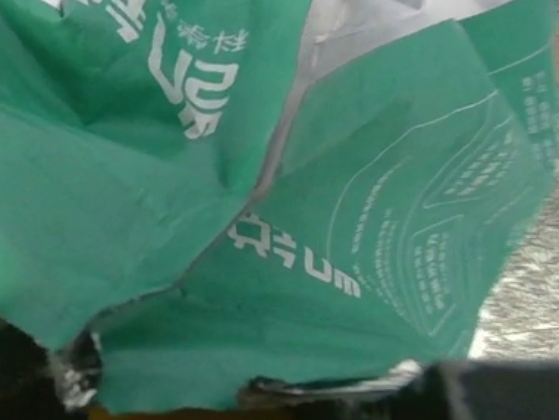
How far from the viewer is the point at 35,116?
79mm

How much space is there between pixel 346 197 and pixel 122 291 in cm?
6.0

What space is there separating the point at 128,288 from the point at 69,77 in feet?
0.12

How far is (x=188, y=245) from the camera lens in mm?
75

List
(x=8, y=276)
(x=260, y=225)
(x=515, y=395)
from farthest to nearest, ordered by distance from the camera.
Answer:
(x=260, y=225)
(x=8, y=276)
(x=515, y=395)

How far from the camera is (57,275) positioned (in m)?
0.07

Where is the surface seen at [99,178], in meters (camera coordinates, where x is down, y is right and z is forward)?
(-0.004, -0.022, 0.074)

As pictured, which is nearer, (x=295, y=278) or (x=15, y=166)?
(x=15, y=166)

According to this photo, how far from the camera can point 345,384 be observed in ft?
0.23

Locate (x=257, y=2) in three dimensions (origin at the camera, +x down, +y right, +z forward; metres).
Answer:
(-0.038, -0.004, 0.114)

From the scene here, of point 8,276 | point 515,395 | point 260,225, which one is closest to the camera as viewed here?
point 515,395

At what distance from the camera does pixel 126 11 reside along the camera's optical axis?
3.85 inches

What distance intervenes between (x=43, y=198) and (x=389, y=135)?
8.2 cm

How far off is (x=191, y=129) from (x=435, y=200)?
75mm

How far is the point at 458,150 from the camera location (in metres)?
0.15

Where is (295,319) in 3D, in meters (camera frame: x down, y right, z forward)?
(0.016, 0.002, 0.095)

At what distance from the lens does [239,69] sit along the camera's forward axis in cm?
10.1

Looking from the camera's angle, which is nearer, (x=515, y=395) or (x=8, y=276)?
(x=515, y=395)

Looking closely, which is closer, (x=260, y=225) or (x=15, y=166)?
(x=15, y=166)

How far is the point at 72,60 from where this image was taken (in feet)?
0.29

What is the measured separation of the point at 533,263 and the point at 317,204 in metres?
0.25

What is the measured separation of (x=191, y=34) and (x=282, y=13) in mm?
18

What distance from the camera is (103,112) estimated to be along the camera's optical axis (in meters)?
0.09
